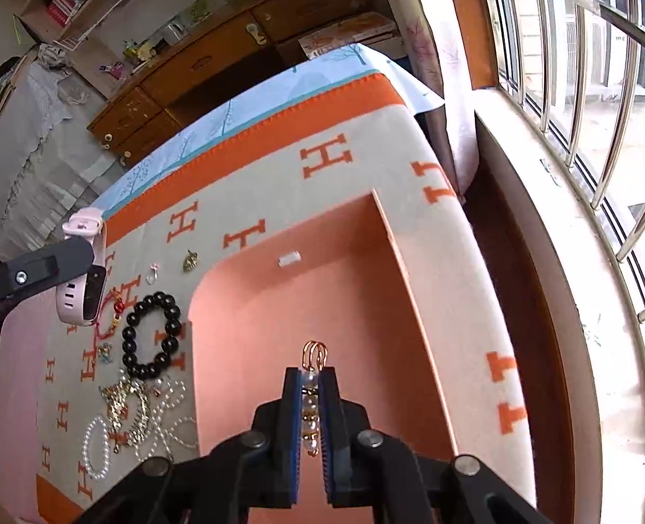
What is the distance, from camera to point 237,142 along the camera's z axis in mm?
364

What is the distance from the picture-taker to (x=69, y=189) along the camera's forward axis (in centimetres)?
112.7

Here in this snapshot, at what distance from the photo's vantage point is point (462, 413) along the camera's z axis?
0.461 feet

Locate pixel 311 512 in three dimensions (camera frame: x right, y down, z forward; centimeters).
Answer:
(-0.5, 14.2, 13.9)

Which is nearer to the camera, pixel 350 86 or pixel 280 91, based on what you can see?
pixel 350 86

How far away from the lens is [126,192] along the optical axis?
1.569ft

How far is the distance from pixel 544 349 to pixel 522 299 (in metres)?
0.144

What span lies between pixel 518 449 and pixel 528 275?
0.737 metres

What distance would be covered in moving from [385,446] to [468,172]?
0.915 meters

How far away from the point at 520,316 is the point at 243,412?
75.2cm

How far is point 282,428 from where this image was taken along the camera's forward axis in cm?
7.6

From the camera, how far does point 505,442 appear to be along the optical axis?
0.123 m

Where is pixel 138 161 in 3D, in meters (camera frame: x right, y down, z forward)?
(-0.819, -0.475, 1.207)

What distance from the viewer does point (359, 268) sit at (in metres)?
0.204

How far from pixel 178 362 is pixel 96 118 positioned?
1.295 meters

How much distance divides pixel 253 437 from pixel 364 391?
4.26 inches

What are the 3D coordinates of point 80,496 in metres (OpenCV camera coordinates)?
(-0.291, 0.273, 0.214)

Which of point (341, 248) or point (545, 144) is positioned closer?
point (341, 248)

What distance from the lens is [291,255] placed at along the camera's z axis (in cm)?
19.9

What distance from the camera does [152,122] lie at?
3.471 feet

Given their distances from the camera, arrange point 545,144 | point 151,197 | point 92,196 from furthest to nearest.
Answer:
point 92,196 > point 545,144 > point 151,197

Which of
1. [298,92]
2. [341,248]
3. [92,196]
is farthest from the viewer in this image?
[92,196]

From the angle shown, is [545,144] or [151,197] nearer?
[151,197]
